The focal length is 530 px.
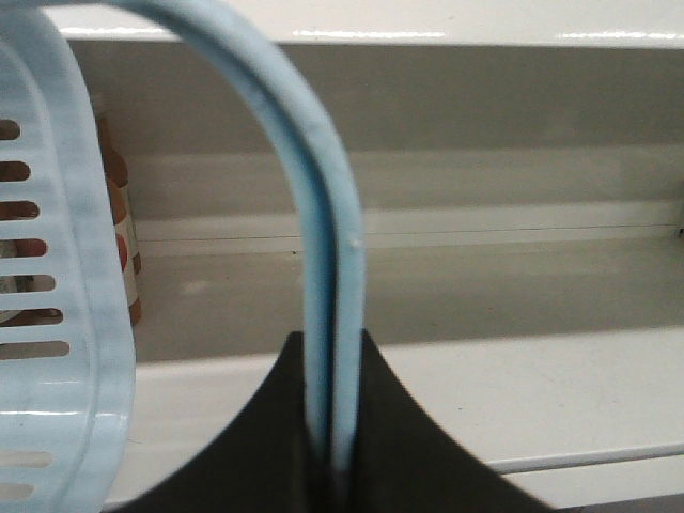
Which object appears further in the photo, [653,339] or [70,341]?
[653,339]

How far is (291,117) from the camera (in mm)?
80

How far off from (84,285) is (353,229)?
197mm

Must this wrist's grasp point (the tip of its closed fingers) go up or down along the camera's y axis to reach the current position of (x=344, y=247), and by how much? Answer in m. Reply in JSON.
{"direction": "up", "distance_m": 0.028}

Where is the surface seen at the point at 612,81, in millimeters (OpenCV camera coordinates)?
(316, -169, 586)

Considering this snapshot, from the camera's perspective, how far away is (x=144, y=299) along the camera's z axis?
51.3 cm

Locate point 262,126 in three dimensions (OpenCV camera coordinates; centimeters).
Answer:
(-6.7, -10.8, 53.1)

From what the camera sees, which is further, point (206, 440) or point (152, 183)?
point (152, 183)

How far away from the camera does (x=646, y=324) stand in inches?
20.55

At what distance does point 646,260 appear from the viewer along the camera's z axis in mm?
655

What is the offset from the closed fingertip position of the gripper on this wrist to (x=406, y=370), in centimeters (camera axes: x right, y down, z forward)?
(6.5, 8.4, 31.7)

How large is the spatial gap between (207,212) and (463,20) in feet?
1.223

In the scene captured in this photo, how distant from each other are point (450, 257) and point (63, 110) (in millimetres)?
500

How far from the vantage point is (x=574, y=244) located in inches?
27.00

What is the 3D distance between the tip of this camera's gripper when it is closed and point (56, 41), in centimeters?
16.5

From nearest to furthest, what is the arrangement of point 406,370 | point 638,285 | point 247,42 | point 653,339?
point 247,42 → point 406,370 → point 653,339 → point 638,285

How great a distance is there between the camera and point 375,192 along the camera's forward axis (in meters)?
0.607

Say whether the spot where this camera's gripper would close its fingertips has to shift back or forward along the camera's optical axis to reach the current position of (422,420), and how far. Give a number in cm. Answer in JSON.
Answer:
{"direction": "back", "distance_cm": 3.6}

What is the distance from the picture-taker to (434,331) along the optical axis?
49.0cm

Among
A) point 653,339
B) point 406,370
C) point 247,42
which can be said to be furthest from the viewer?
point 653,339

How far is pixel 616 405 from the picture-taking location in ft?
1.362

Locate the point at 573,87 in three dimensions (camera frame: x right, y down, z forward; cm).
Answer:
(27.1, -16.2, 58.4)

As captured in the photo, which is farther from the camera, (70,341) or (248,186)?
(248,186)

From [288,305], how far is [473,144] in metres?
0.280

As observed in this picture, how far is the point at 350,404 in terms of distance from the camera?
3.46 inches

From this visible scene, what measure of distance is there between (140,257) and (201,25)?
0.543 meters

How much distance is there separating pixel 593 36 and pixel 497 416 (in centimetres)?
26.9
